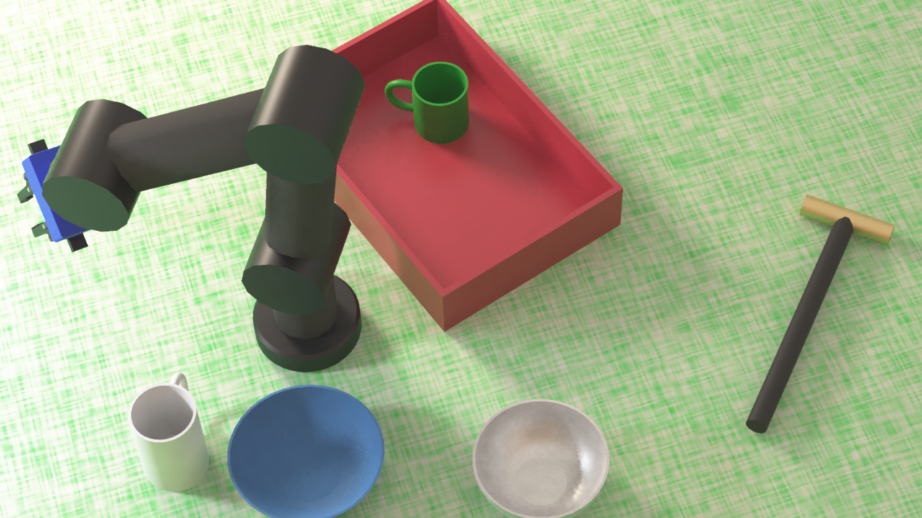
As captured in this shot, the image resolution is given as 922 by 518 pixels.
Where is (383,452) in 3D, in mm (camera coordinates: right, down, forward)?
(-85, 213, 2287)

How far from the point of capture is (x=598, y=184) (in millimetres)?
2487

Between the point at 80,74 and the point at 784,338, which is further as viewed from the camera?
the point at 80,74

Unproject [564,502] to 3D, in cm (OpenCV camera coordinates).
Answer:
(11.4, 26.9, 229.9)

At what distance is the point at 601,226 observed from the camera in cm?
248.7

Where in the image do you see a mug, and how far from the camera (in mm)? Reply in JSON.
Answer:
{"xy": [165, 421], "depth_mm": 2333}

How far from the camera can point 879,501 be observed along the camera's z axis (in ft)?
7.54

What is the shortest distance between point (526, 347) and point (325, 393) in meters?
0.25

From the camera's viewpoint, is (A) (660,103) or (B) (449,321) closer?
(B) (449,321)

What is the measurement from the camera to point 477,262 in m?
2.48

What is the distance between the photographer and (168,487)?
2.32m

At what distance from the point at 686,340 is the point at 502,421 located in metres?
0.26

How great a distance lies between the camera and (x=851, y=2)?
270.3 centimetres

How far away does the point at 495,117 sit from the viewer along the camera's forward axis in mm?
2606

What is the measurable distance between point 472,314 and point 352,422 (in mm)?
209

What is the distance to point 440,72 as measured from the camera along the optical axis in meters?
2.57

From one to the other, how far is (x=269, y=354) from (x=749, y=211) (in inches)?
23.89

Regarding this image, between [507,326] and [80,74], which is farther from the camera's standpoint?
[80,74]
